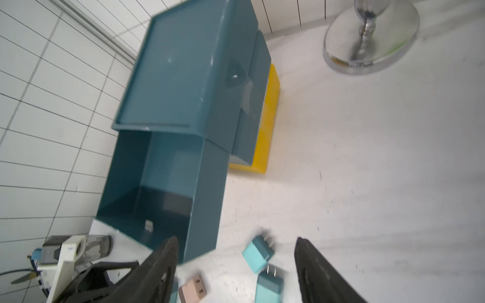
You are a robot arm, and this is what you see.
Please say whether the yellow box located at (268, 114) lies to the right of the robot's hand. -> yes
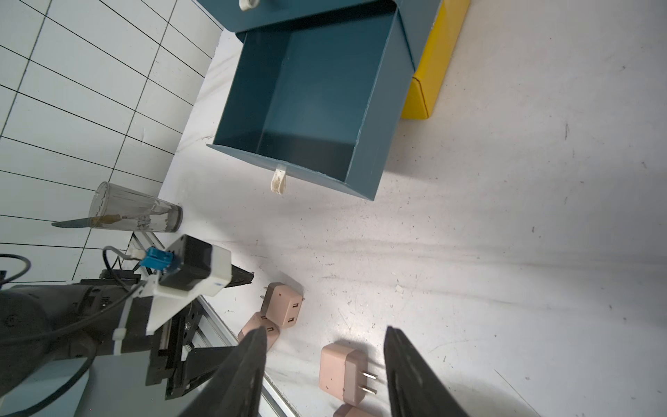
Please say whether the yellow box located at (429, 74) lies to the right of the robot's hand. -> yes
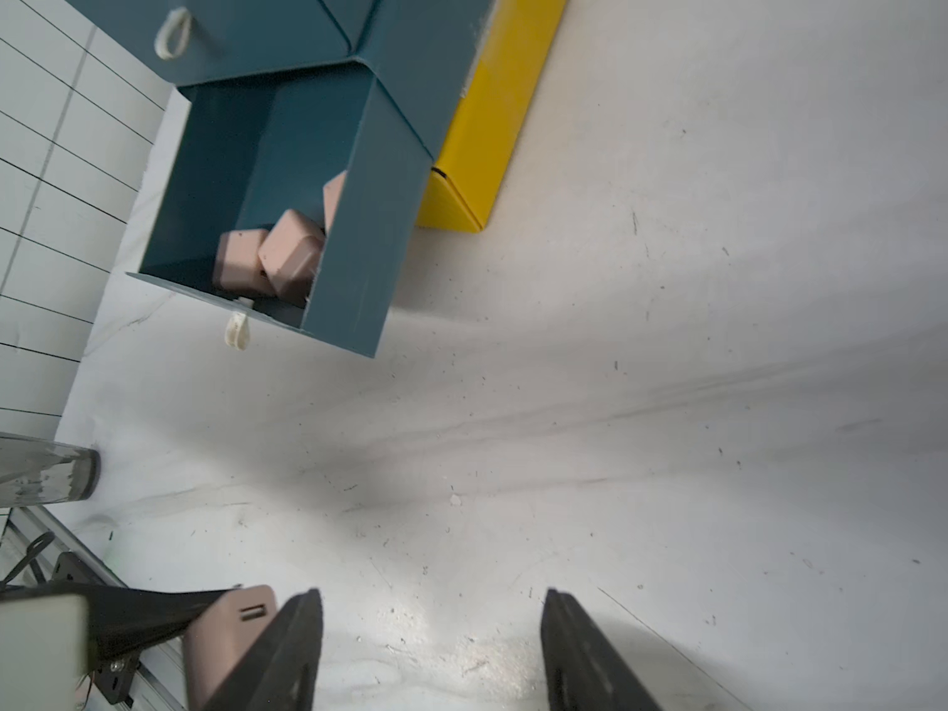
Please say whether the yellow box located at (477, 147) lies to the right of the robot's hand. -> yes
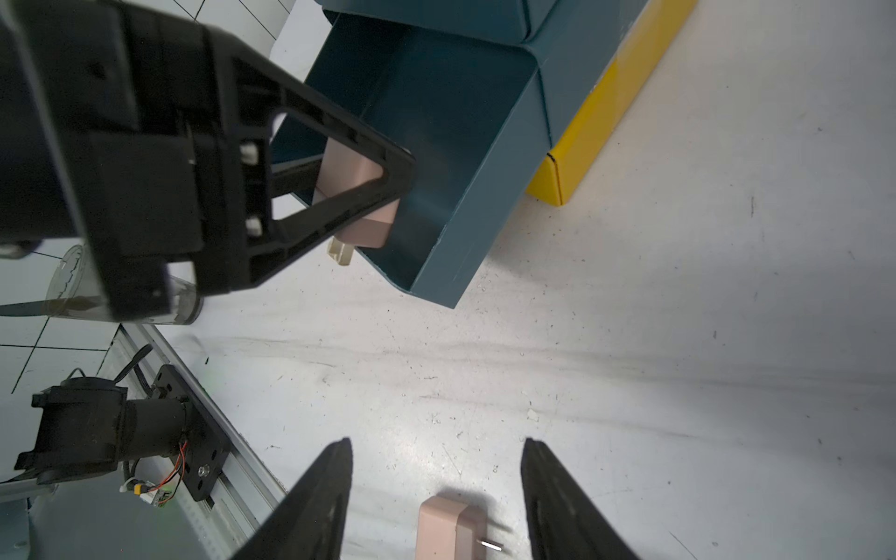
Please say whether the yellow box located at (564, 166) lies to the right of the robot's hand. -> yes
